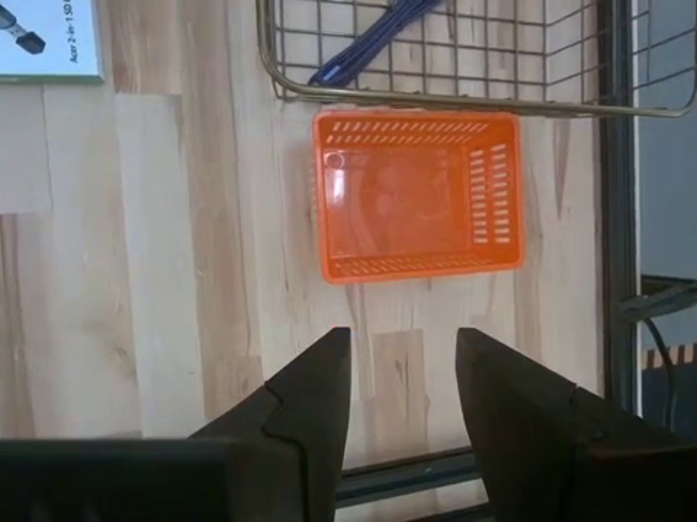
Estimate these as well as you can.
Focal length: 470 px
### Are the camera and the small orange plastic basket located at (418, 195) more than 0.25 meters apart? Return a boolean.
True

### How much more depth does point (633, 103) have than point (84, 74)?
Around 0.101 meters.

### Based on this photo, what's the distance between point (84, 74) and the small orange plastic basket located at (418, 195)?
Around 0.251 meters.

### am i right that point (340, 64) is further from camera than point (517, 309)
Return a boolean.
False

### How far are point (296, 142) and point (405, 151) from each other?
Around 0.088 meters.

